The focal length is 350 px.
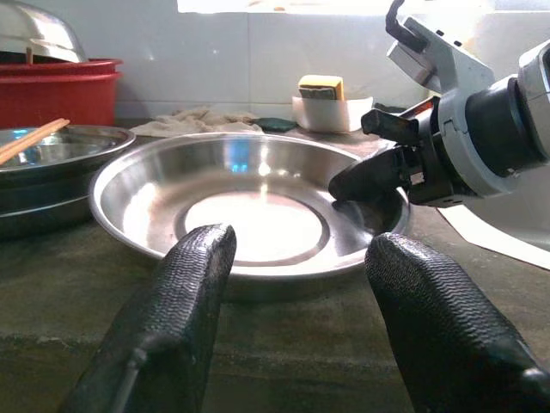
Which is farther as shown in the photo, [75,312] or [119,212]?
[119,212]

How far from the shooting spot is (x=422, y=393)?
70mm

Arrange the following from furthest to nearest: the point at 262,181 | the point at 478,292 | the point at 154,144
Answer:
the point at 262,181, the point at 154,144, the point at 478,292

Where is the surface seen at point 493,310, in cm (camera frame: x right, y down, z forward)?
(3.9, 1.9, 6.3)

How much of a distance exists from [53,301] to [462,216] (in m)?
0.278

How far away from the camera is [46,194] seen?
222mm

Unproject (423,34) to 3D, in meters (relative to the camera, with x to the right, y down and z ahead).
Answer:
(0.079, -0.093, 0.190)

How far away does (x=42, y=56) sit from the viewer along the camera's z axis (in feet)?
1.516

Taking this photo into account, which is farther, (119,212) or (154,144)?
(154,144)

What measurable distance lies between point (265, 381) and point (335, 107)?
0.459 m

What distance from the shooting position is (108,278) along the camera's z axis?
19.1 centimetres

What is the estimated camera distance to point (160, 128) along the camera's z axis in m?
0.588

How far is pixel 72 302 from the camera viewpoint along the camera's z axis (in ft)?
0.564

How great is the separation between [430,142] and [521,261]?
98 mm

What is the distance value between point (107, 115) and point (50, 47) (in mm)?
112

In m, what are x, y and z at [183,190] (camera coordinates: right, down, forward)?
(-0.075, -0.011, 0.274)

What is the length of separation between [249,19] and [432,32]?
514mm

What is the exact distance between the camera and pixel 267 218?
25.3 centimetres

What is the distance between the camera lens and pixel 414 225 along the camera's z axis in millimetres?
257

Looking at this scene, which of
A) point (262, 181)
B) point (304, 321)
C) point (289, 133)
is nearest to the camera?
point (304, 321)

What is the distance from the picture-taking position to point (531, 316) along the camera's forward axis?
0.167m

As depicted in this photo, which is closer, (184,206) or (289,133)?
(184,206)

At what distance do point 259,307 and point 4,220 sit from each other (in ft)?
0.535
